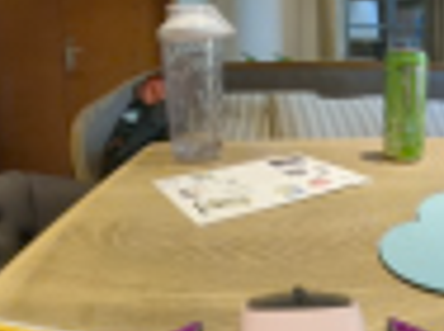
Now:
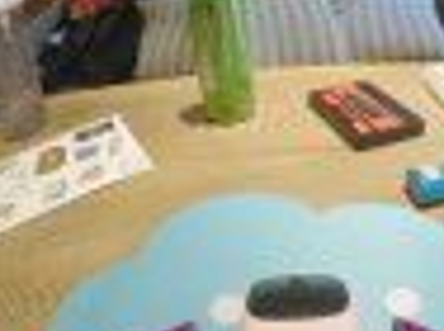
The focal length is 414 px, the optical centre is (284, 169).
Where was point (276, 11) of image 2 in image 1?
[349, 115]
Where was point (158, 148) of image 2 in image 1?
[363, 171]
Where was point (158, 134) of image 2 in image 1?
[352, 165]
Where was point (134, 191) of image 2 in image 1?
[371, 191]
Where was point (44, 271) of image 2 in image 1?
[336, 231]
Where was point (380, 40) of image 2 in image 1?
hidden
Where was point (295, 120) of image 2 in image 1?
out of view
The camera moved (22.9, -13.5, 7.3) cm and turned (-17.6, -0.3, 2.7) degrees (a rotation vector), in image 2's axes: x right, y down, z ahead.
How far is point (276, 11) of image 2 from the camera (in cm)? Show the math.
In image 1: (349, 115)
Lens distortion: too large to triangulate
Depth by eye ≈ 121.9 cm
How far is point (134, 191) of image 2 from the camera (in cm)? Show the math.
In image 1: (371, 191)
Lens distortion: too large to triangulate
Depth by eye ≈ 35.4 cm
